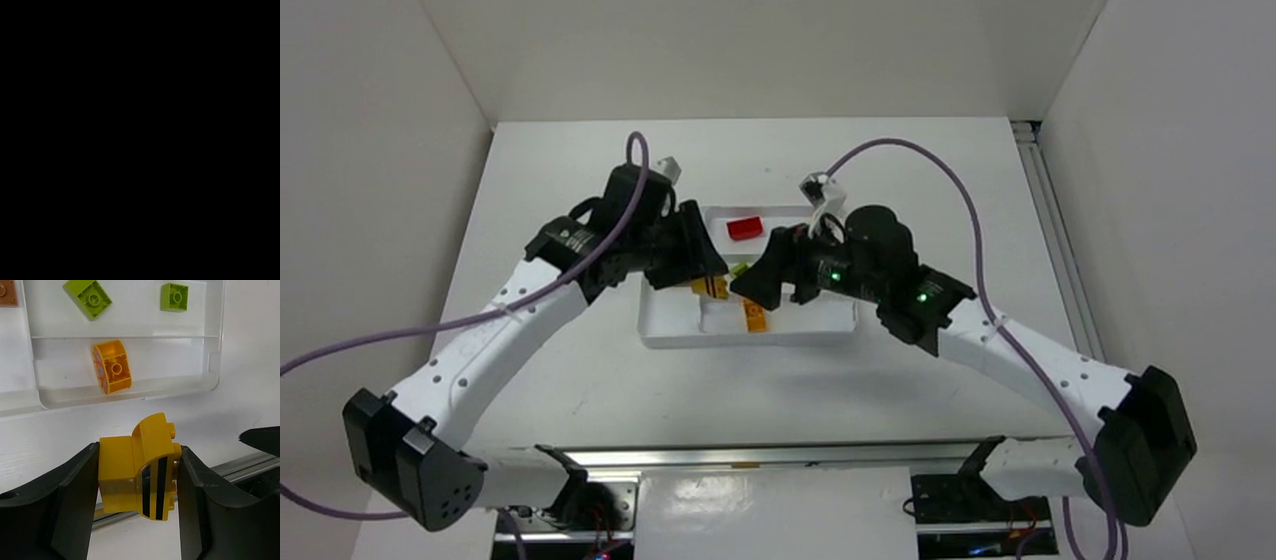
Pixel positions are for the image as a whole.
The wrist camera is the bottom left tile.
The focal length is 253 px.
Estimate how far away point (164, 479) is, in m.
0.133
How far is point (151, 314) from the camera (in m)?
0.352
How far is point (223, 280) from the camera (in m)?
0.353
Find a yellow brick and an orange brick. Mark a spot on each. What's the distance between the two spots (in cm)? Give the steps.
Yellow brick: at (125, 474), depth: about 13.1 cm
Orange brick: at (112, 365), depth: about 30.4 cm
Difference in the image plane: about 10.0 cm
Depth difference = 30.4 - 13.1 = 17.3 cm
Straight-line distance = sqrt(difference in the image plane^2 + depth difference^2) = sqrt(10.0^2 + 17.3^2) = 20.0 cm
